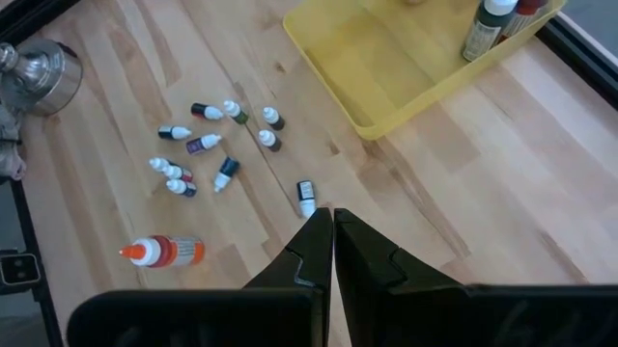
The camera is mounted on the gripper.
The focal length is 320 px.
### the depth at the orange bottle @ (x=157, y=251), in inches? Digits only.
12.8

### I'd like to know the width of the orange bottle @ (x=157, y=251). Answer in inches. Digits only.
1.2

